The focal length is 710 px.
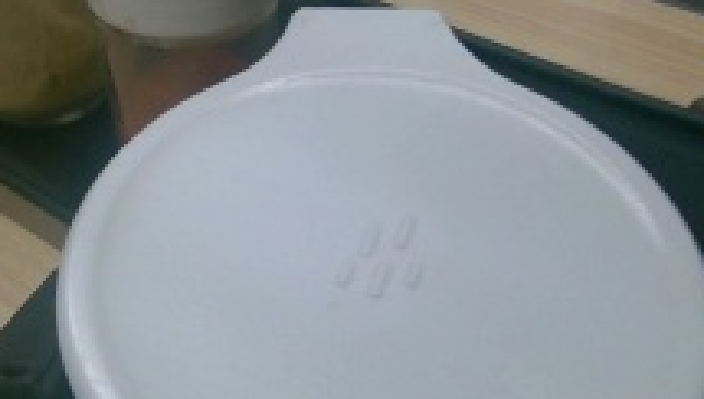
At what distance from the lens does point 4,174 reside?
296 millimetres

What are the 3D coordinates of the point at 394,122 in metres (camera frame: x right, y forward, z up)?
(0.005, 0.092, 0.010)

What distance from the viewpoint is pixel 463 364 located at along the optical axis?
6.9 cm

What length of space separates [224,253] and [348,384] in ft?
0.066

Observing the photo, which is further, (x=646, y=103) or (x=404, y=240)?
(x=646, y=103)

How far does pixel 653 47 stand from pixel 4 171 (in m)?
0.334

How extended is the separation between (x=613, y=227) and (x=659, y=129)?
0.966 ft

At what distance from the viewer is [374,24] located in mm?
118

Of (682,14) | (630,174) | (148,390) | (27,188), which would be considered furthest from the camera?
(682,14)

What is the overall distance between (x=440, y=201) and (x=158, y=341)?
0.117 feet

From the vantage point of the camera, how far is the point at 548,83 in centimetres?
36.7

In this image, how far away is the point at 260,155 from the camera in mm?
86

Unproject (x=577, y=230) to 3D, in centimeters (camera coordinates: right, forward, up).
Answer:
(2.5, 8.1, -0.4)

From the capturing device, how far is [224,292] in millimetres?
73

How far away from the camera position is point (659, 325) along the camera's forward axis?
7.3cm

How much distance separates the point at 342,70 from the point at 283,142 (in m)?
0.016

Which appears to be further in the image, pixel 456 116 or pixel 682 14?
pixel 682 14

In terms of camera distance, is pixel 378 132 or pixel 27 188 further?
pixel 27 188

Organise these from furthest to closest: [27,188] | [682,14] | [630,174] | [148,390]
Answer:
[682,14] > [27,188] > [630,174] > [148,390]

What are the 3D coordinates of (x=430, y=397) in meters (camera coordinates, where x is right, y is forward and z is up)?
(0.007, 0.066, -0.019)

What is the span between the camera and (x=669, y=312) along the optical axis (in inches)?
2.92

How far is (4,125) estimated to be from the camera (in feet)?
1.051
